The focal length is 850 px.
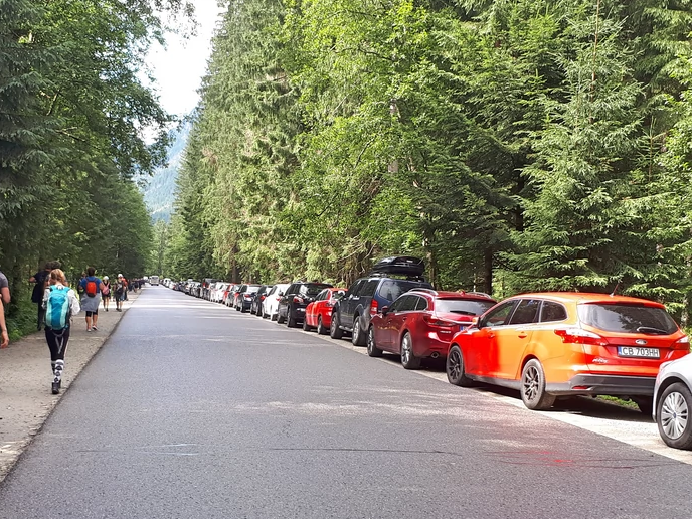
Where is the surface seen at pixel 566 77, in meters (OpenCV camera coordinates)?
(4.93, -4.06, 19.92)

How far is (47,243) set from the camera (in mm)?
21676

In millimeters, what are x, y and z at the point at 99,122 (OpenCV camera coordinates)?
(-7228, -4012, 24662)

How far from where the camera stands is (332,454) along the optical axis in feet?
25.5

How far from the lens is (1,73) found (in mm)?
16327

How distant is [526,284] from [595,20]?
6.11 m

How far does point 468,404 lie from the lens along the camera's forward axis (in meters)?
12.0

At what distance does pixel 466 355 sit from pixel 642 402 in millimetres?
3093

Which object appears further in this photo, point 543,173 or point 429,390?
point 543,173

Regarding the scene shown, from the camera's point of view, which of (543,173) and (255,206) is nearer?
(543,173)

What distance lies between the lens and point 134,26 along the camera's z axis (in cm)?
2606

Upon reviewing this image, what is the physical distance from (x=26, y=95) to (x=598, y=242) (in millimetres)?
11816

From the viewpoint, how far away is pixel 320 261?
139 ft

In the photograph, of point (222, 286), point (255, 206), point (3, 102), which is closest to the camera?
point (3, 102)

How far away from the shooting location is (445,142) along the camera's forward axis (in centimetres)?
2236

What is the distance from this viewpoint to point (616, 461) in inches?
321

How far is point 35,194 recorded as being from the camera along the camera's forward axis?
57.5 ft

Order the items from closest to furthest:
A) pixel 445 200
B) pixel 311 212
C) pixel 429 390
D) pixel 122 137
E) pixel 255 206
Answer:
pixel 429 390
pixel 445 200
pixel 122 137
pixel 311 212
pixel 255 206

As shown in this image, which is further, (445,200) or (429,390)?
(445,200)

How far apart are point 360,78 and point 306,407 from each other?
19.8 meters

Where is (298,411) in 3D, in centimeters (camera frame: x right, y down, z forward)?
(-59, 187, 1036)

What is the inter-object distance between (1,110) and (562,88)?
12820mm

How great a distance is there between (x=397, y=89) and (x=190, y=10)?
24.9 ft
